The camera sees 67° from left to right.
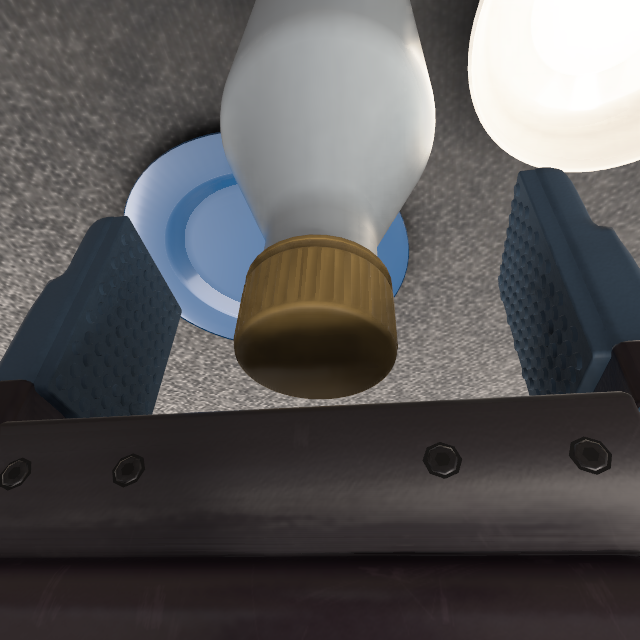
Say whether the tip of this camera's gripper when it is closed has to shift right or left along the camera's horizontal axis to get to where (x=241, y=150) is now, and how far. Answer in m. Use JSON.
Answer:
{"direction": "left", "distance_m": 0.023}

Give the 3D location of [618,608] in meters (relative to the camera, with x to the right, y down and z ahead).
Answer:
(0.030, 0.029, 0.048)

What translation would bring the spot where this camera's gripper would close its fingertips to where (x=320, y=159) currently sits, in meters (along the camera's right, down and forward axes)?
(-0.001, -0.020, -0.015)

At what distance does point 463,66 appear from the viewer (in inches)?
11.80

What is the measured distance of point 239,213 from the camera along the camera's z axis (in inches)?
15.24

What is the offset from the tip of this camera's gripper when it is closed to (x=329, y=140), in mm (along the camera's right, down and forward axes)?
(1, -25, -13)

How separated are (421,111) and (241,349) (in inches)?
3.49

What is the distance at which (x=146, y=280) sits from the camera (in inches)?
5.09

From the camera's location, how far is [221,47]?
297 millimetres

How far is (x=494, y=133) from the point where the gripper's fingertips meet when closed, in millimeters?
202

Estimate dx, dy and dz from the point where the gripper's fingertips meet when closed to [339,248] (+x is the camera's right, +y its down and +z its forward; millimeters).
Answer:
(3, 4, -31)

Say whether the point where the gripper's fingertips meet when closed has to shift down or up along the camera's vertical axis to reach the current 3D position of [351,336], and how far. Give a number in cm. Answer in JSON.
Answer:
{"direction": "down", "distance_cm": 2.2}

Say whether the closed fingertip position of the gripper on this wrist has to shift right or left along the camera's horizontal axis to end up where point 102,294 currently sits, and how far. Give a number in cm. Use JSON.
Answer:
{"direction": "left", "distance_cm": 5.0}

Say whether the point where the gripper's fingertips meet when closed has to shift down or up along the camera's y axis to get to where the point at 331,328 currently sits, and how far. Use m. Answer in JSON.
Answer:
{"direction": "down", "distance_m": 0.020}

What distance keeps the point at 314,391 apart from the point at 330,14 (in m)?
0.102

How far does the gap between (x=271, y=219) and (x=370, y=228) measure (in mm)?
24

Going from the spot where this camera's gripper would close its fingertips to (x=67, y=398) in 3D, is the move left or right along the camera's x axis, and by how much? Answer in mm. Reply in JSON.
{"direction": "left", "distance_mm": 51}

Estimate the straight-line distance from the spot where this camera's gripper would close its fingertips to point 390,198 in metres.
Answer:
0.022

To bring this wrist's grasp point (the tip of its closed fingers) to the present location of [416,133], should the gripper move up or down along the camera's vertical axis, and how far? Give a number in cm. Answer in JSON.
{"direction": "up", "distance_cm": 3.4}

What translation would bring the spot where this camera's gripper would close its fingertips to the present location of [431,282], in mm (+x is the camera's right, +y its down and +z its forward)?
(103, -16, 316)
